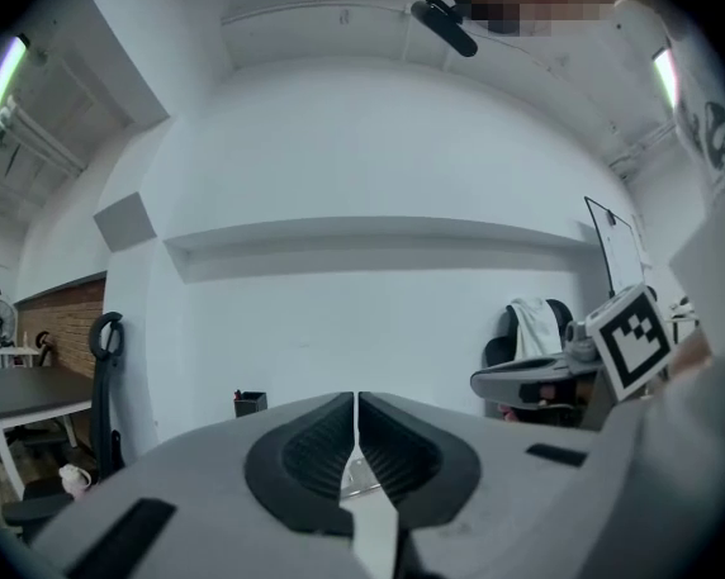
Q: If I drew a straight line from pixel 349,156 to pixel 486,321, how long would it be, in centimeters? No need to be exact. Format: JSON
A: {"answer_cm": 93}
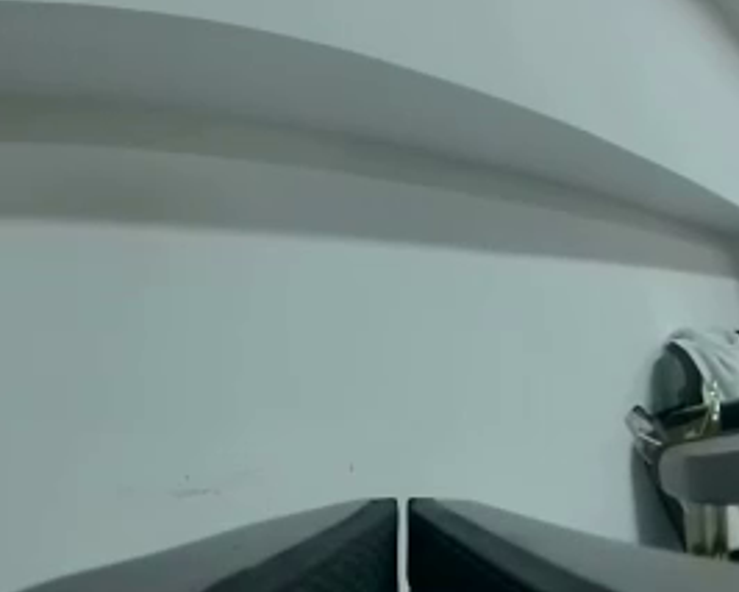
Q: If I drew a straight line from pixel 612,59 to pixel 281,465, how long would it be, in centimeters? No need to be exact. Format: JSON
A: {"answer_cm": 91}
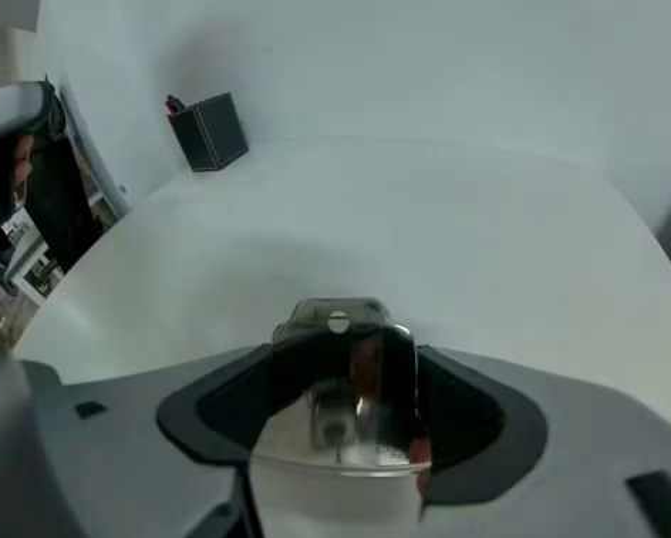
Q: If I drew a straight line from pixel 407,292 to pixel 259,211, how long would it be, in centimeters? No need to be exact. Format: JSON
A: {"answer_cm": 19}
